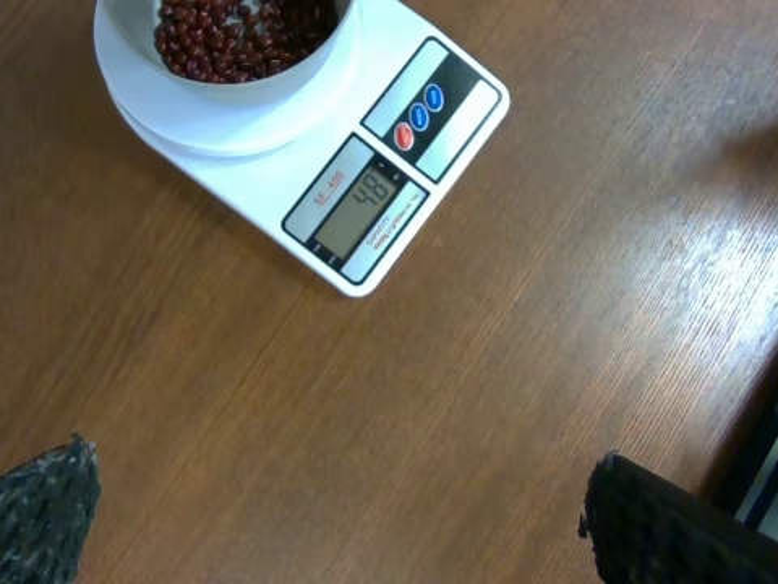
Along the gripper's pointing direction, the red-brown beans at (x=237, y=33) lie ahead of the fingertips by 23 centimetres.
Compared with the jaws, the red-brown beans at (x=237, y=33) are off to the left.
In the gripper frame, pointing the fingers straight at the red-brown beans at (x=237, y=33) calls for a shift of 6 centimetres to the left and 7 centimetres up.
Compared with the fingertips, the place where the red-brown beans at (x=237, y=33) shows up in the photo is higher.
